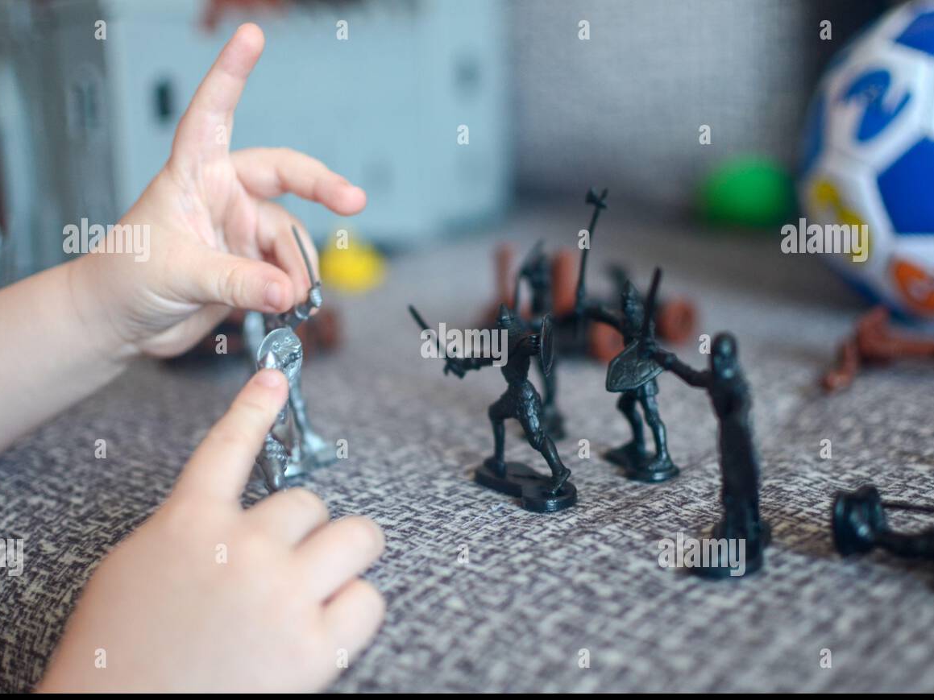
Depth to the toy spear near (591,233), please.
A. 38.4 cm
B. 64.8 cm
A.

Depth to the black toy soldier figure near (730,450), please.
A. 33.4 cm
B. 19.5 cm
A.

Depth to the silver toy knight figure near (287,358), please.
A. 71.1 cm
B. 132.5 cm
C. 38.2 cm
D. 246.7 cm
C.

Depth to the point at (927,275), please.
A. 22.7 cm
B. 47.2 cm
B.

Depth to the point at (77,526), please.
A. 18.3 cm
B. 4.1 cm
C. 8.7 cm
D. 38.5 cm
D.

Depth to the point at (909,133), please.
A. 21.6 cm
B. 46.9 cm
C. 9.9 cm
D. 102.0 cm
B.

